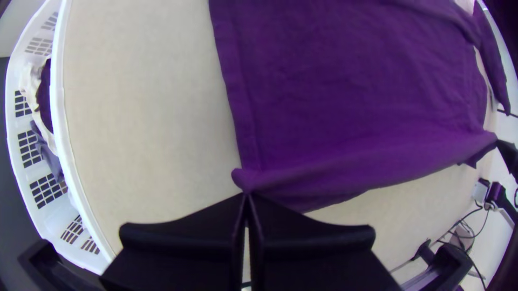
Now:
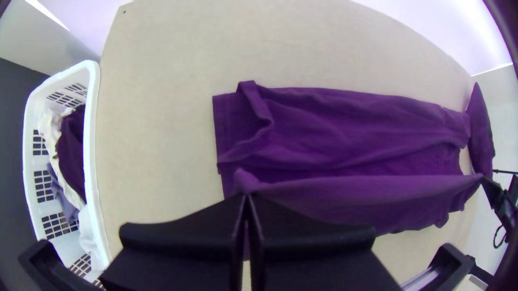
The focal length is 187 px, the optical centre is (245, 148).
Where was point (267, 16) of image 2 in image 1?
out of view
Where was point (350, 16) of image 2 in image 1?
out of view
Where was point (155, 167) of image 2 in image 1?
[126, 21]
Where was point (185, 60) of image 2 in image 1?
out of view
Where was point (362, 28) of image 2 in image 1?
out of view
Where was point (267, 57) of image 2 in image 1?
out of view
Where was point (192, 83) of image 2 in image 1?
out of view
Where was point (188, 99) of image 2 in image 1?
out of view
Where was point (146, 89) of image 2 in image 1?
out of view
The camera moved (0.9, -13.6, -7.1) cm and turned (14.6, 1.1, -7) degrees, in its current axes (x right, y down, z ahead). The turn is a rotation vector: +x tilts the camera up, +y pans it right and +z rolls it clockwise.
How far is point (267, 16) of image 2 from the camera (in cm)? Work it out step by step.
In image 1: out of view, so can't triangulate
Estimated depth ≈ 23.0 cm
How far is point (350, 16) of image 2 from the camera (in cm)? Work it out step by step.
In image 1: out of view, so can't triangulate
Estimated depth ≈ 23.1 cm
